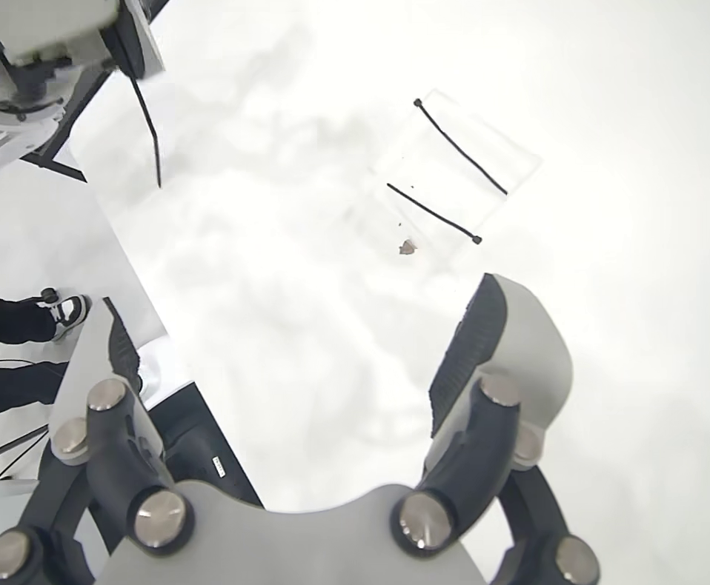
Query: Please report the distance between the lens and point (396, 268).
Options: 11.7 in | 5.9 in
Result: 11.7 in
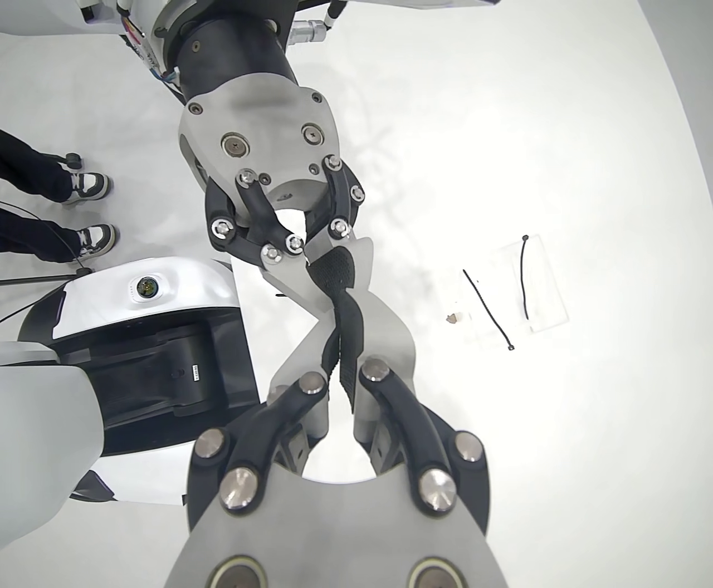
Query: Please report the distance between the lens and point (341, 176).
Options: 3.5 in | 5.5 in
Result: 5.5 in
